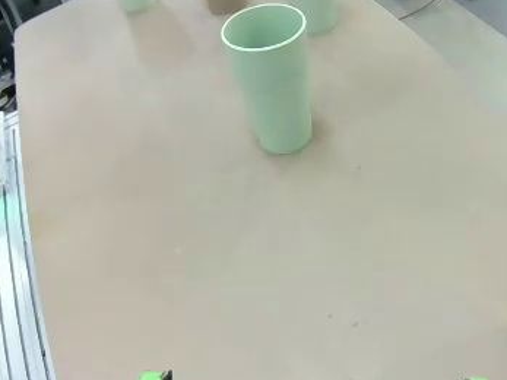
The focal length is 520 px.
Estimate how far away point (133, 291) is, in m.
0.54
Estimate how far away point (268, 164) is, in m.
0.61
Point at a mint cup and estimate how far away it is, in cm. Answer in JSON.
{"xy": [271, 65], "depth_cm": 50.5}
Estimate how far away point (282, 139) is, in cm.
60.2
